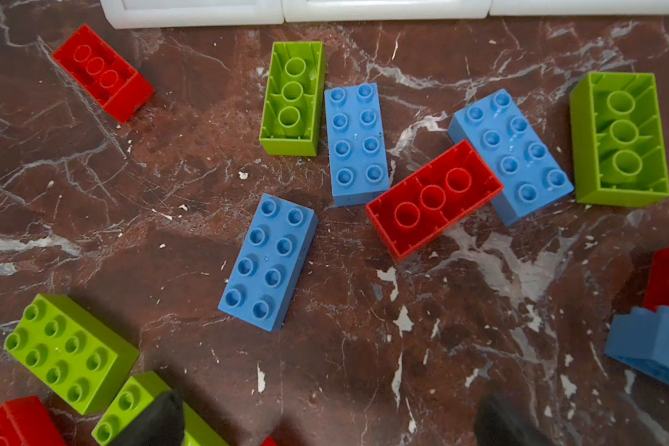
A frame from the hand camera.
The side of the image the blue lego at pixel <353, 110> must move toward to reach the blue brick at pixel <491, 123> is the right.
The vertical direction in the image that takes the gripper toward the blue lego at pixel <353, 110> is up.
